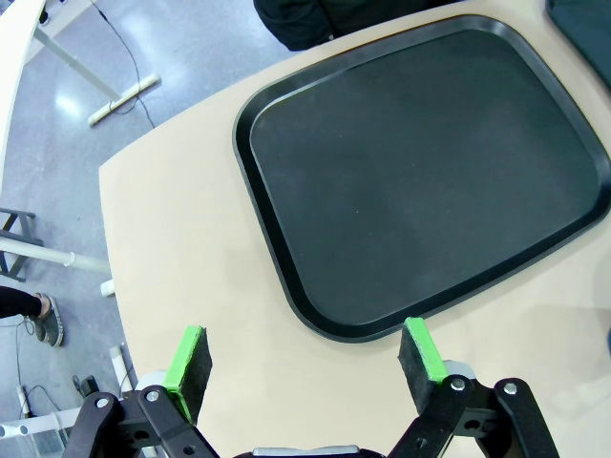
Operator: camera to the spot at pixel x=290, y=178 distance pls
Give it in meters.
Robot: 0.316 m or so.
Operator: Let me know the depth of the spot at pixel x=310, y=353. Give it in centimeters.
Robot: The camera is 28.2 cm from the spot at pixel x=310, y=353.
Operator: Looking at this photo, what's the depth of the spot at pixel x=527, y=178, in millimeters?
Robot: The camera is 268 mm from the spot at pixel x=527, y=178.
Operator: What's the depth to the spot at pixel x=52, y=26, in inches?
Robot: It's about 80.0 in away.
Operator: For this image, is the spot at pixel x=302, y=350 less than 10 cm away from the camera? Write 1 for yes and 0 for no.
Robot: 0
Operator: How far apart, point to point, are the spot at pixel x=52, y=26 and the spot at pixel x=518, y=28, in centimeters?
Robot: My estimate is 341.4 cm.
